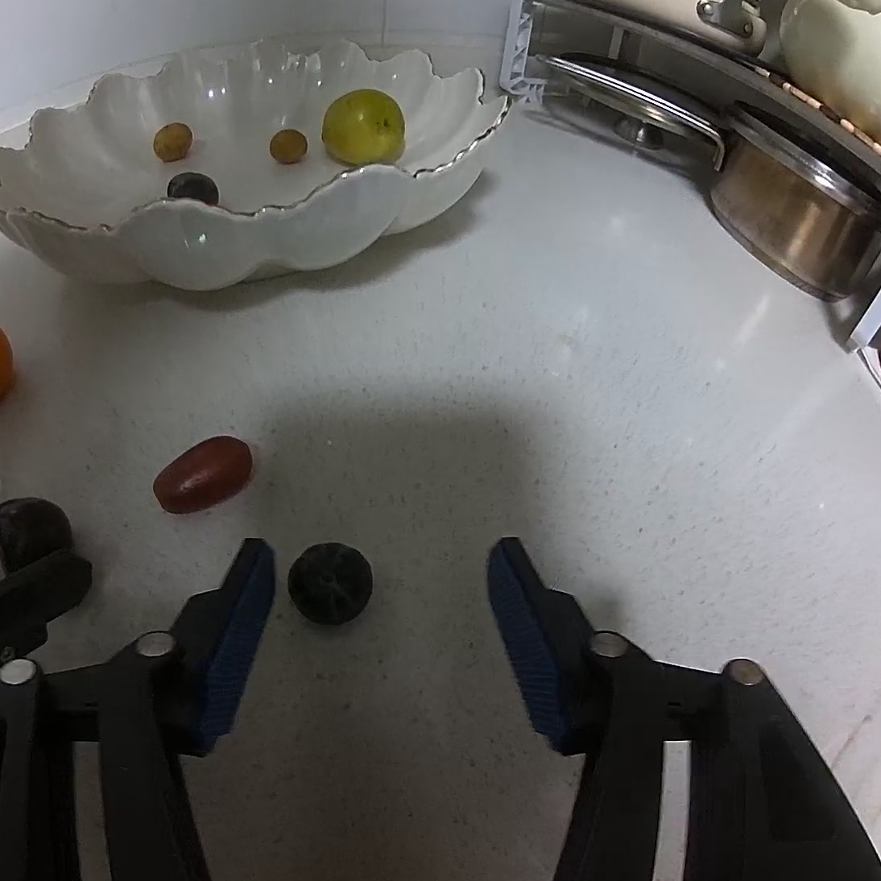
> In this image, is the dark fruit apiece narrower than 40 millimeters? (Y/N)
Y.
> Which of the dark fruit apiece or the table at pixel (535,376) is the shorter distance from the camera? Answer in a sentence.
For the dark fruit apiece versus the table, closer to the camera is the dark fruit apiece.
